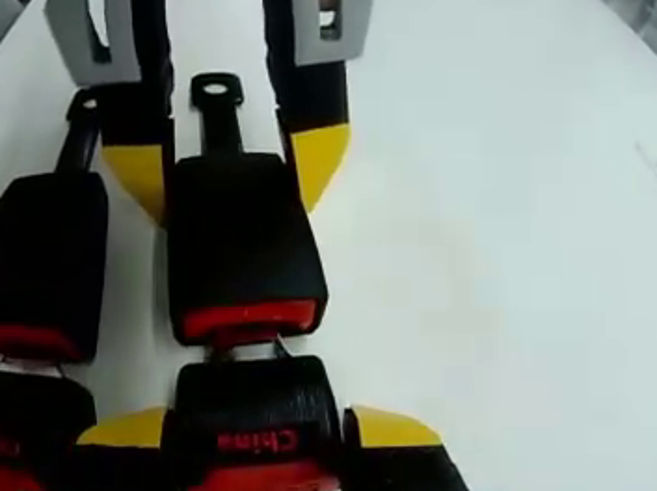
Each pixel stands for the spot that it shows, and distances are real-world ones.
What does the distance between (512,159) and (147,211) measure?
0.727 ft

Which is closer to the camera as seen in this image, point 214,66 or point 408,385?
point 408,385

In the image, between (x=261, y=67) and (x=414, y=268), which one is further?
(x=261, y=67)

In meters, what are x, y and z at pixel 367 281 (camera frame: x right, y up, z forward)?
(0.017, -0.016, 0.171)

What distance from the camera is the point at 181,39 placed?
0.777 feet

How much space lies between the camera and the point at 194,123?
190mm

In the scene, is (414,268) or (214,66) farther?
(214,66)

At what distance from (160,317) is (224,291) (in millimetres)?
38

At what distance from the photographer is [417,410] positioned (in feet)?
0.48

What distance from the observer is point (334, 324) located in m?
0.16

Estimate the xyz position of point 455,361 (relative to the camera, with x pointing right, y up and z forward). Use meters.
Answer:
(0.057, -0.049, 0.161)

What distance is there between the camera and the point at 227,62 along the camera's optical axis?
23.0 cm

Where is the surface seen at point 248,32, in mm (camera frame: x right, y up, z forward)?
(-52, 156, 255)

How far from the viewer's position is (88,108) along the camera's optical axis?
166mm

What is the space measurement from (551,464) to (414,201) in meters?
0.15

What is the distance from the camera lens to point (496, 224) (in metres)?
0.21

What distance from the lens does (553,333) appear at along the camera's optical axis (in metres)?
0.18

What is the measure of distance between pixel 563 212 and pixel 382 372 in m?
0.17

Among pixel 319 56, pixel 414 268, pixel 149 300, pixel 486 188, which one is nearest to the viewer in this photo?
pixel 319 56

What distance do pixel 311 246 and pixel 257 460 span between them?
0.07 meters

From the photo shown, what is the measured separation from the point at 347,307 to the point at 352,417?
0.195ft

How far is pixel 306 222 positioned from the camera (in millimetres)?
140

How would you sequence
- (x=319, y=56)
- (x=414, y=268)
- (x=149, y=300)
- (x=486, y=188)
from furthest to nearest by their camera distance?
1. (x=486, y=188)
2. (x=414, y=268)
3. (x=149, y=300)
4. (x=319, y=56)
